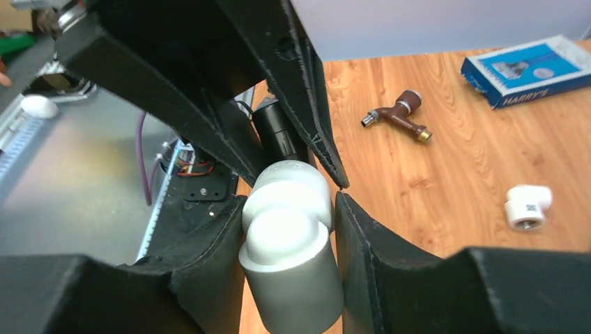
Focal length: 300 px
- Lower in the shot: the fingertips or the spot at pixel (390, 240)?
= the spot at pixel (390, 240)
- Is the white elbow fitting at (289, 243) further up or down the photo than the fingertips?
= down
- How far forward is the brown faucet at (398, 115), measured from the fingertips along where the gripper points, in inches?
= 12.1
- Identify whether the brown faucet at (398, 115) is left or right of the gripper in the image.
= right
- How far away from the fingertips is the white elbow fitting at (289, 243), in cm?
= 5.4
